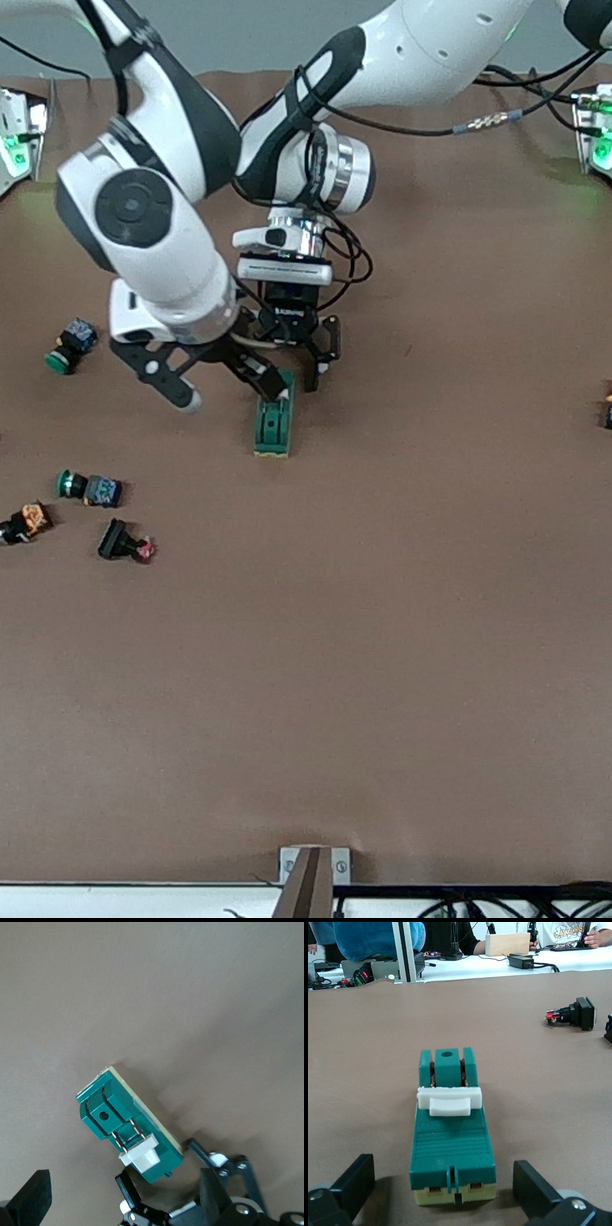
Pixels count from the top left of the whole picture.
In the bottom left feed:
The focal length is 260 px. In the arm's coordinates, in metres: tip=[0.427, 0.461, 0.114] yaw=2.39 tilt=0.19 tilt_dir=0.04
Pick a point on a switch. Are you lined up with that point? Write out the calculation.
Switch: pixel (128, 1125)
Spot straight below the gripper: (142, 1122)
Error right in the image ≈ -0.014 m
Error up in the image ≈ -0.003 m
Image right, in the arm's axes = (cos(yaw), sin(yaw)) = (cos(2.39), sin(2.39)) = (-0.731, 0.683)
Image up, in the arm's axes = (-sin(yaw), cos(yaw)) = (-0.683, -0.731)
Move = error right · image right + error up · image up = -0.014 · (-0.731, 0.683) + (-0.003) · (-0.683, -0.731) = (0.012, -0.007) m
Target = tip + move = (0.427, 0.461) + (0.012, -0.007) = (0.439, 0.454) m
Distance to move = √(0.012² + (-0.007)²) = 0.014 m
Lined up (within 0.02 m)? 0.014 < 0.02, so yes
